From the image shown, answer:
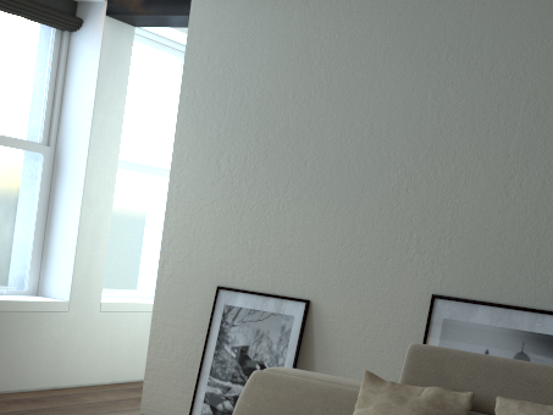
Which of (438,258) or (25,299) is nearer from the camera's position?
(438,258)

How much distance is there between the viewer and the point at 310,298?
6.96 m

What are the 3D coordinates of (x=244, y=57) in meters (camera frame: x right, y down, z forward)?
(-0.22, -1.01, 7.36)

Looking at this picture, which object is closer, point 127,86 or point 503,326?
point 503,326

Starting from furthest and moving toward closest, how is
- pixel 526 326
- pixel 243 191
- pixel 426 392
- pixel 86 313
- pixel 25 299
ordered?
pixel 86 313 → pixel 25 299 → pixel 243 191 → pixel 526 326 → pixel 426 392

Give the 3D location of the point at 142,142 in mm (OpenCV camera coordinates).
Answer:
(-1184, -573, 9518)

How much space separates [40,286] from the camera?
8402 mm

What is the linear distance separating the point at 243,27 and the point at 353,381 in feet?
9.80

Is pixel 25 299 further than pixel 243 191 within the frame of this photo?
Yes

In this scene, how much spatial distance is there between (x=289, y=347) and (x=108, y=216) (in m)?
2.33

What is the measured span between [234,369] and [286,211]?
1.09 meters

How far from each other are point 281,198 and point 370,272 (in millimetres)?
805

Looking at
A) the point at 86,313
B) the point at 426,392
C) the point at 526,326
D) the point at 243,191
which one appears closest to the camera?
the point at 426,392

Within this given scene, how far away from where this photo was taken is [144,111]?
9502mm

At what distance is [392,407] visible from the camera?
15.7 ft

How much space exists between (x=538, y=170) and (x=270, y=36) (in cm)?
204

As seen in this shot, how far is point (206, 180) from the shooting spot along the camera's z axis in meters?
7.42

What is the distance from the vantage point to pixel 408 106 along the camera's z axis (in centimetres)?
676

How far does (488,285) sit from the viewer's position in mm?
6423

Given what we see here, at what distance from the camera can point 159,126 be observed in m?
9.72

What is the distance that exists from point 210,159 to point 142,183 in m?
2.22

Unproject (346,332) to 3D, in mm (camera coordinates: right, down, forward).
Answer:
(437, 790, 6828)

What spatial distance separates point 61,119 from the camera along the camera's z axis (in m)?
8.45
